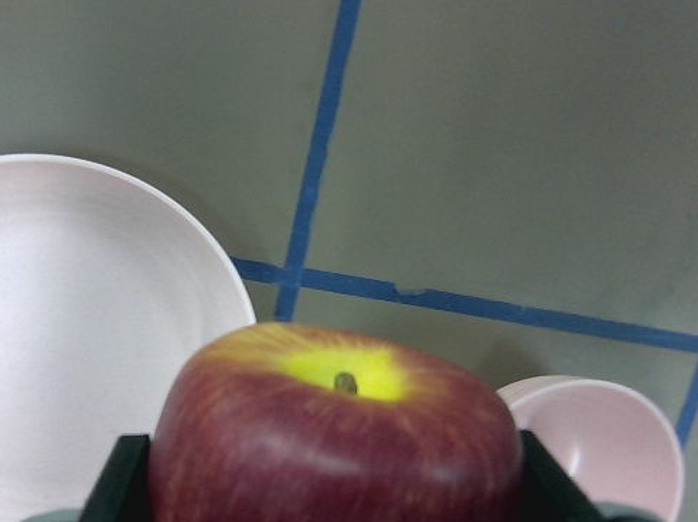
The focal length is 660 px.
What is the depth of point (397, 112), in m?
0.32
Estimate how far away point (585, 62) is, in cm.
33.1
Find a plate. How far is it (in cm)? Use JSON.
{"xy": [10, 317], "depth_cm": 31.1}
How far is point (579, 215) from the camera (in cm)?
34.5
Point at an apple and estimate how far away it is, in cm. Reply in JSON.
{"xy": [334, 473], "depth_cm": 10.4}
